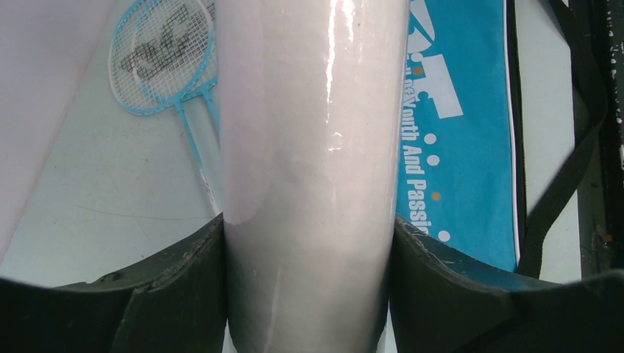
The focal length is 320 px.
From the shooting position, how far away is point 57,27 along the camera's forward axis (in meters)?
0.500

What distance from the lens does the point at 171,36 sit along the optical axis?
49.5 cm

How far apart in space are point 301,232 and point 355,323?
0.038 meters

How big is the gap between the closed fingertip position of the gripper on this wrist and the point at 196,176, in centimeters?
30.2

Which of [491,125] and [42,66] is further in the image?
[42,66]

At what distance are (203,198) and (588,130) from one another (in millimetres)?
424

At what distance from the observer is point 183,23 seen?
494 mm

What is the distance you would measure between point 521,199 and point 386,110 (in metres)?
0.260

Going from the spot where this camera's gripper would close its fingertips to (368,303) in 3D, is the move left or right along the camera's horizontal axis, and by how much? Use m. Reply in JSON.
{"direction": "right", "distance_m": 0.020}

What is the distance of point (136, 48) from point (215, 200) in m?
0.319

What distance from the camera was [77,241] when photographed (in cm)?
42.8

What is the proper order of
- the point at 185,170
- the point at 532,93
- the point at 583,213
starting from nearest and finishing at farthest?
the point at 583,213 < the point at 532,93 < the point at 185,170

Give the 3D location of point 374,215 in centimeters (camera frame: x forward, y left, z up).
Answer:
(10.3, -2.0, -1.2)

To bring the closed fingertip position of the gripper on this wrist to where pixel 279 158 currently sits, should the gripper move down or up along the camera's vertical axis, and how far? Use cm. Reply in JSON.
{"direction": "up", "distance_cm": 2.3}

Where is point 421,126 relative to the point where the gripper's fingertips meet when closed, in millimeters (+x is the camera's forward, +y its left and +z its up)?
(185, -116, 72)

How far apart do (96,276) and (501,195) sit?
479 mm

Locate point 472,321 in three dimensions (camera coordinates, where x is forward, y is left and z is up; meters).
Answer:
(0.061, -0.031, -0.028)

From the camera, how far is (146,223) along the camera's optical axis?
0.408 meters

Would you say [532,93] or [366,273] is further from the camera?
[532,93]

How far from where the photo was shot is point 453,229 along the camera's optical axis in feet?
0.948

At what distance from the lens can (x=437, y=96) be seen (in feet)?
1.122

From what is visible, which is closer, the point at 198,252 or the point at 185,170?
the point at 198,252

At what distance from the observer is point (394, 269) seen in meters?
0.115

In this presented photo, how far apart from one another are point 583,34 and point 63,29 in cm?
72.4

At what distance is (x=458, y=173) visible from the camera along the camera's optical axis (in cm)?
30.8

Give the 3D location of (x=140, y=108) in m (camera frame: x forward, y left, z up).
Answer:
(0.472, 0.260, 0.104)

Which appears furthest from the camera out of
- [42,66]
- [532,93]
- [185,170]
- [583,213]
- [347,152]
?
[42,66]
